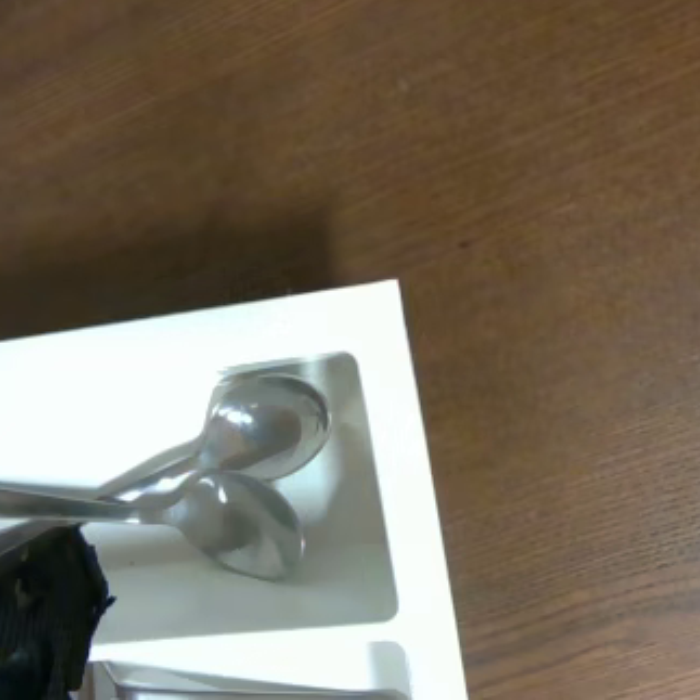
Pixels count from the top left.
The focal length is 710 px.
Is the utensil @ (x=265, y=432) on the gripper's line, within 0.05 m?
no
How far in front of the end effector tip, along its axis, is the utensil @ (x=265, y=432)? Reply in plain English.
Along the gripper's pointing direction, the utensil @ (x=265, y=432) lies ahead of the fingertips by 0.155 m.
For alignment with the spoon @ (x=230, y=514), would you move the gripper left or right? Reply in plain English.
Relative to the end effector, the spoon @ (x=230, y=514) falls on the left.
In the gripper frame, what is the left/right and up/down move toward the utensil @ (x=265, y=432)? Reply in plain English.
In the gripper's own frame, pointing the fingers straight at the utensil @ (x=265, y=432) calls for a shift of 0.063 m to the left and 0.086 m down.
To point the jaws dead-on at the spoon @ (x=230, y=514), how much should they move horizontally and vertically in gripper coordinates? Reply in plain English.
To line the gripper up with the spoon @ (x=230, y=514) in its own frame, it should move 0.077 m to the left and 0.118 m down.
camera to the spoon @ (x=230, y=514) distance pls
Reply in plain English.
From where the picture was taken, the spoon @ (x=230, y=514) is about 0.276 m away.
